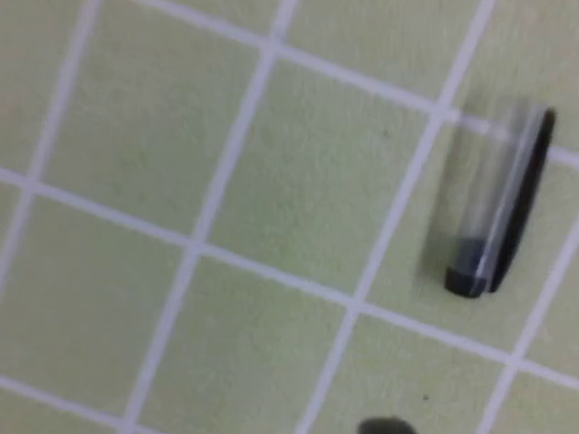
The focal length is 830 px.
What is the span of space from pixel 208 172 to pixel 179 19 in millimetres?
37

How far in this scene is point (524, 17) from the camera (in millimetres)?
201

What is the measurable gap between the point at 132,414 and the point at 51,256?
4.7 cm

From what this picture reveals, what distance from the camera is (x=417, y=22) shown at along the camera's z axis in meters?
0.20

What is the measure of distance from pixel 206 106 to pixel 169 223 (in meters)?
0.03

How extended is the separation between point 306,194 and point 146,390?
67 mm

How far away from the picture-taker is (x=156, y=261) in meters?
0.21

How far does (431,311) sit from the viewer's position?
0.696 ft

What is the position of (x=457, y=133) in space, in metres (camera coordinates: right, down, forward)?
(0.040, -0.020, 0.205)

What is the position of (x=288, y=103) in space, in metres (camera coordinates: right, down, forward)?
(0.000, -0.027, 0.204)

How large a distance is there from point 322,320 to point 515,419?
0.186ft

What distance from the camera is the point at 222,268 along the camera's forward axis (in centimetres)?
21.0

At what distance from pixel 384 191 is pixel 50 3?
0.09 metres

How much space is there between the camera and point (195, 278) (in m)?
0.21

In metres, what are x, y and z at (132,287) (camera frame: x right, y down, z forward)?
(-0.040, 0.018, 0.210)

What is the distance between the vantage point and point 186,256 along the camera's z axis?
20.9 cm

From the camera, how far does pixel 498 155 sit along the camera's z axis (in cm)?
20.6

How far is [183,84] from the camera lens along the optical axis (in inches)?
7.96
